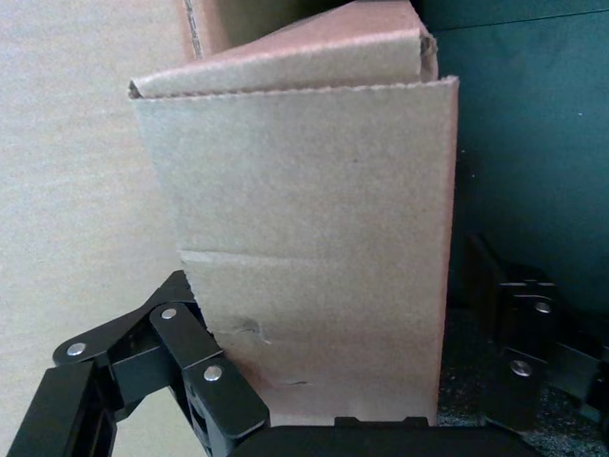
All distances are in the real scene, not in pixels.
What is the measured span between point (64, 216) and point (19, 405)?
10.5 centimetres

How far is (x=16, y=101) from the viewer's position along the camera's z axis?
16.5 centimetres

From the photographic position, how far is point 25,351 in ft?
0.670

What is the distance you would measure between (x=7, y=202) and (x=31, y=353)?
0.248ft

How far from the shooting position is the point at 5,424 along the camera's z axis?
217 millimetres

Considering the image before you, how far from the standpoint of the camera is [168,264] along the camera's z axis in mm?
196

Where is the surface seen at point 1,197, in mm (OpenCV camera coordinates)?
(-123, -12, 177)

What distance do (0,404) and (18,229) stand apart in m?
0.095

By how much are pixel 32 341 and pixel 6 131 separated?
9.7 cm

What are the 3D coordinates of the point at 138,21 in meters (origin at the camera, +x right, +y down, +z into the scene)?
(-0.063, -0.079, 0.164)

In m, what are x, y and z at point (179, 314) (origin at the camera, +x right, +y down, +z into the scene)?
(-0.035, 0.024, 0.118)

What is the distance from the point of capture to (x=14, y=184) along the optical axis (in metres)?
0.176

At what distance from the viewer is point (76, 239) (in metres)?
0.188

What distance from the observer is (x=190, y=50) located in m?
0.168

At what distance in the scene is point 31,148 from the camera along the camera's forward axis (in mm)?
172

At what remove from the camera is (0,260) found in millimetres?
187
